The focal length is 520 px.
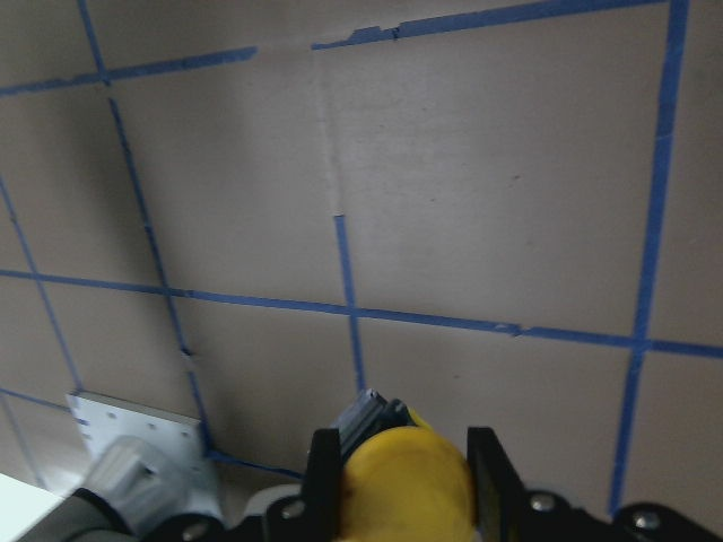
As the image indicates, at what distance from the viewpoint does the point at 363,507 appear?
13.2 cm

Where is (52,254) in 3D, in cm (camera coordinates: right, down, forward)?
(-40.6, -2.4, 68.5)

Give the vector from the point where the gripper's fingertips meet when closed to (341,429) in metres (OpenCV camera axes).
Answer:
(-0.020, 0.001, 0.036)

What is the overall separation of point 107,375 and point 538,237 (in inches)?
25.16

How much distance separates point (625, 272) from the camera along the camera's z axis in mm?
386

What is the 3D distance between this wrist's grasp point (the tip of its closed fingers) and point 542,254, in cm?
28.6

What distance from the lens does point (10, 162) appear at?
63.9 centimetres

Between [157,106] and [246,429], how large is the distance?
0.398 m

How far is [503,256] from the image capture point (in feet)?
1.383

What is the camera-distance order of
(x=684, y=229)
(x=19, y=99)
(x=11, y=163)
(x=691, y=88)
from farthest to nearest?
(x=11, y=163), (x=19, y=99), (x=684, y=229), (x=691, y=88)

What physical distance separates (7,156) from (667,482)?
78.7 centimetres

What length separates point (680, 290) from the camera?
14.77 inches

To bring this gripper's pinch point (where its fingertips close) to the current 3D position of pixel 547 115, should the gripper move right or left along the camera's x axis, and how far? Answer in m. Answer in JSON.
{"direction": "right", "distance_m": 0.115}

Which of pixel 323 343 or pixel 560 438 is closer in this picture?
pixel 560 438

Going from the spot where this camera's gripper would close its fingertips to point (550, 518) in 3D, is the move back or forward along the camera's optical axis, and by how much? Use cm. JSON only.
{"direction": "back", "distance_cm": 5.4}

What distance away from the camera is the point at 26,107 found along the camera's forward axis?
58.4cm

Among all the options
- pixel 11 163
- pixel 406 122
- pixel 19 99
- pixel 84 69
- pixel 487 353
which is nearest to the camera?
pixel 406 122

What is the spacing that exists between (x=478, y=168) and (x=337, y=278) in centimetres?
17.5

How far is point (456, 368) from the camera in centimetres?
48.8

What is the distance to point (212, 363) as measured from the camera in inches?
25.17

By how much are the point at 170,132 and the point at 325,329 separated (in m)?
0.247

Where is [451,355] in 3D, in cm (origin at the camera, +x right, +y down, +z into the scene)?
(8.2, 7.6, 48.5)

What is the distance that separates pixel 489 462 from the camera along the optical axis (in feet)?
0.442

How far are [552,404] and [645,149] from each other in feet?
0.753

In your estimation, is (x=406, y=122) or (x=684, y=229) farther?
(x=406, y=122)

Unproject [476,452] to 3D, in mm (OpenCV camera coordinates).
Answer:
(31, 49, 143)

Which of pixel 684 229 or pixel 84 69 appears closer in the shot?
pixel 684 229
